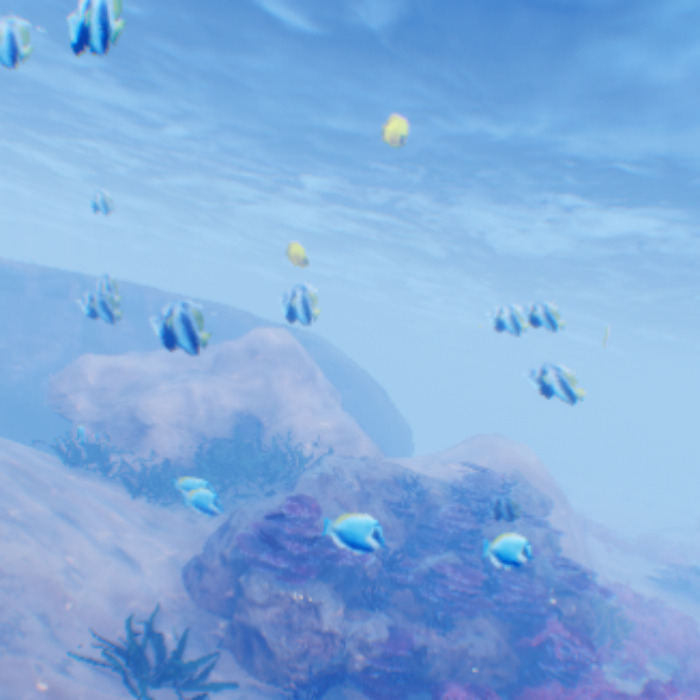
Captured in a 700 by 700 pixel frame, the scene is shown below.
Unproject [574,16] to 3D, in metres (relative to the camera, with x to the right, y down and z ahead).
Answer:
(4.41, -6.43, 14.72)

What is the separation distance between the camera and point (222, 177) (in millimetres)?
32653

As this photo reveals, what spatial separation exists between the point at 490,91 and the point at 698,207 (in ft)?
31.3

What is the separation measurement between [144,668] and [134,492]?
19.1 ft

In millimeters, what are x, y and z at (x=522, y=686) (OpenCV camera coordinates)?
(2607, 5110, 9825)

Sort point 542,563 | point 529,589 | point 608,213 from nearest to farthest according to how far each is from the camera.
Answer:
point 529,589 < point 542,563 < point 608,213

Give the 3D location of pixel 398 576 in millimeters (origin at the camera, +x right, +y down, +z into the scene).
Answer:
(855, 4106, 11866)

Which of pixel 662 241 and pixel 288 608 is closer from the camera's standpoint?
pixel 288 608

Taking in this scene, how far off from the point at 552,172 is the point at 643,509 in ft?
116

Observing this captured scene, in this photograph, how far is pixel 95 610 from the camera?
995 centimetres

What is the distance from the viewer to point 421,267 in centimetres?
4418

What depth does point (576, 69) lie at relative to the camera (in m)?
16.7

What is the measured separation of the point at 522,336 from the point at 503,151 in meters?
48.0

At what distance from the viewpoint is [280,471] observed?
16.0 m

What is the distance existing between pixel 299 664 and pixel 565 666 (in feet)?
14.6

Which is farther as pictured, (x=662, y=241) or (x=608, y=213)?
(x=662, y=241)

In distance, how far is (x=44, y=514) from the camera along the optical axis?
36.5 ft

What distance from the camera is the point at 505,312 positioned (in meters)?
10.2

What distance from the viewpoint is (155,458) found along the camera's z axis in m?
16.1

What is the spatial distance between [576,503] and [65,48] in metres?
37.1

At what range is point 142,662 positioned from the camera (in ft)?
30.4

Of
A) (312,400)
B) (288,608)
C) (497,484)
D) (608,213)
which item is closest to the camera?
(288,608)

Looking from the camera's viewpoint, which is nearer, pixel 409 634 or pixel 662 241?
pixel 409 634
